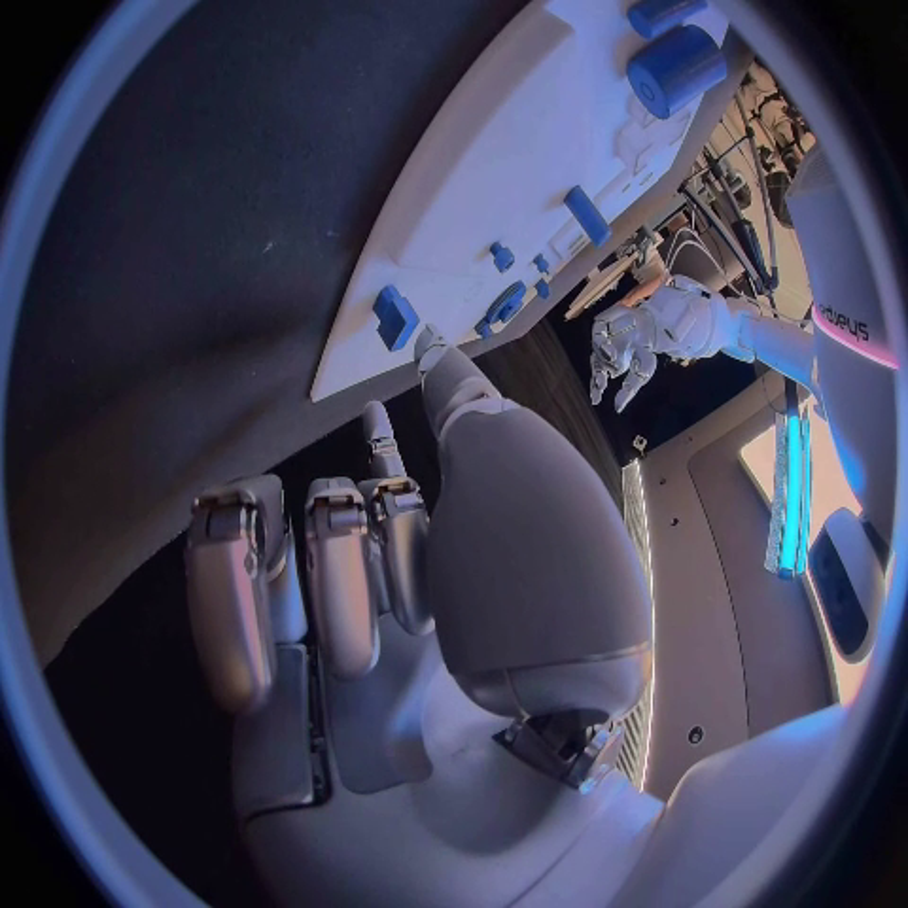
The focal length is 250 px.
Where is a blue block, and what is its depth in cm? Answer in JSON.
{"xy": [398, 320], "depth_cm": 13.0}
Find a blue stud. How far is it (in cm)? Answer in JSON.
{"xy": [502, 256], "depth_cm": 14.0}
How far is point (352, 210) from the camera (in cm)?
8.2
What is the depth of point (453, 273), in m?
0.14
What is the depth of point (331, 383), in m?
0.18
